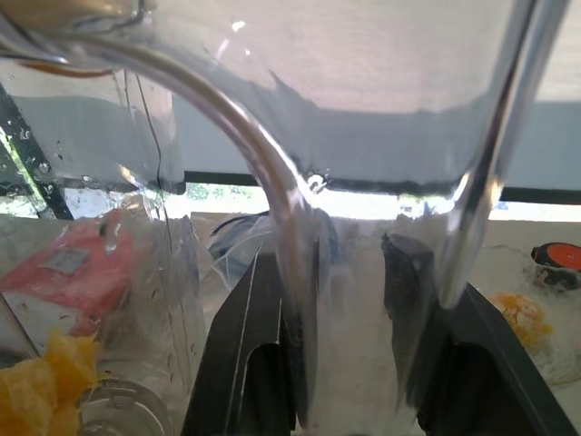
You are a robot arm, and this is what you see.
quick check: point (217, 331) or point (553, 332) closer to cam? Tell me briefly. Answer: Point (217, 331) is closer.
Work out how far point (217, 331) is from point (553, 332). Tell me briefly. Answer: Roughly 38.7 cm.
